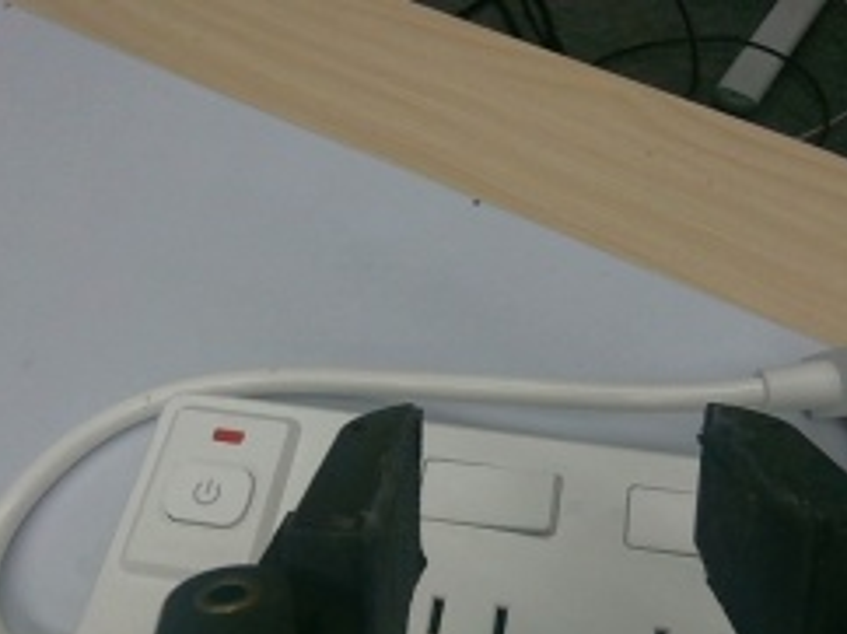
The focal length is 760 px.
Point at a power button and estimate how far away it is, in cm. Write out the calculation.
Position in the image: (211, 488)
Edges: (167, 489), (250, 499)
Apparent span = √((250 - 167)² + (499 - 489)²) = 84 px
Real span ≈ 1.8 cm
Distance = focal length × real span / apparent span = 760 × 1.8 / 84 = 16.3 cm
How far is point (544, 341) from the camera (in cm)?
21.1
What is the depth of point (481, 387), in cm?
18.2
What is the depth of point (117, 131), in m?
0.249
